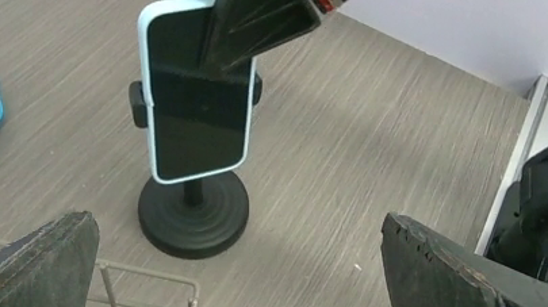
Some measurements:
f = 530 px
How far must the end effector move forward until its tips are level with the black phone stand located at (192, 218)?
Around 20.8 cm.
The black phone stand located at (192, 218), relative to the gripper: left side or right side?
Left.
